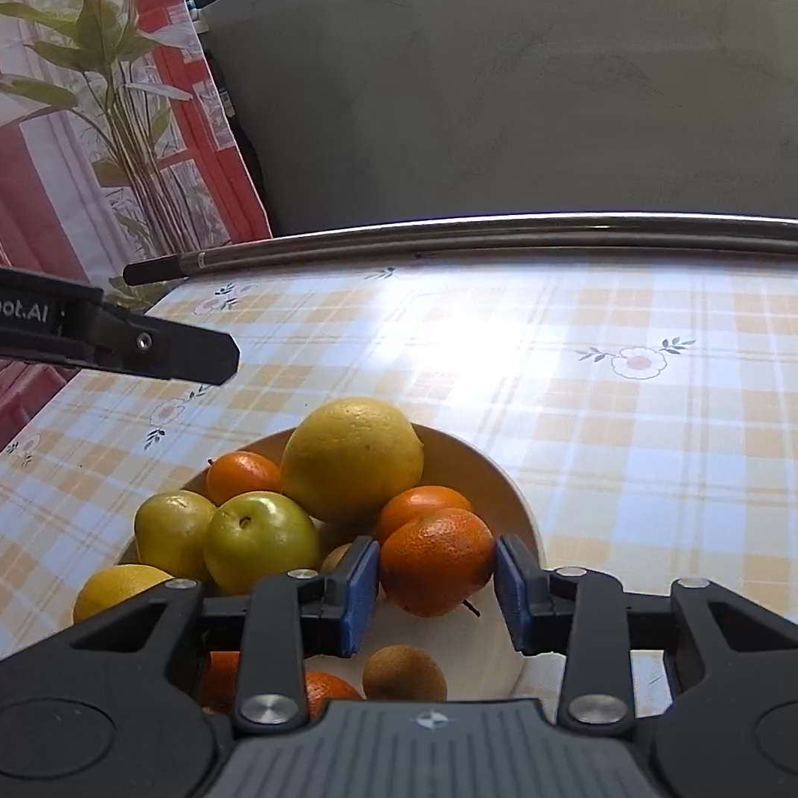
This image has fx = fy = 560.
(1) Which side edge of the image does the orange seen at (437, 560) fail to be nearer to than the green apple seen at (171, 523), left or right?
Solution: left
(2) In a camera frame with z pointing forward, is the z-offset from the orange seen at (437, 560) to the green apple negative or positive?
Solution: positive
(3) To shove the green apple toward the middle of the image, which side of it do you press on, right or left?
Solution: left
